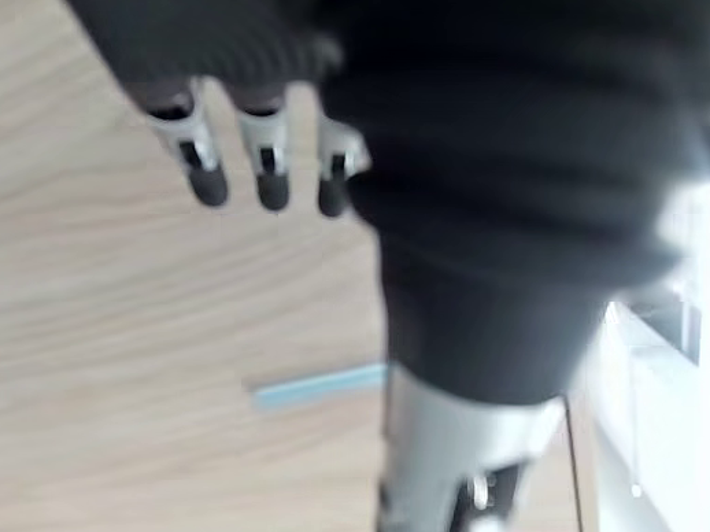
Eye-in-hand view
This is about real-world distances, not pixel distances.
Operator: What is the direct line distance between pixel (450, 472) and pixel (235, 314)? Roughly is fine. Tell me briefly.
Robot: The estimated distance from pixel (235, 314) to pixel (450, 472) is 282 mm.
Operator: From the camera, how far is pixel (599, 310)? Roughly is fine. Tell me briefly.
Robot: From the lens, pixel (599, 310) is about 56 mm away.
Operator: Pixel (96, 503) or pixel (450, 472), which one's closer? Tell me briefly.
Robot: Depth-wise, of pixel (450, 472) and pixel (96, 503), the nearer is pixel (450, 472).
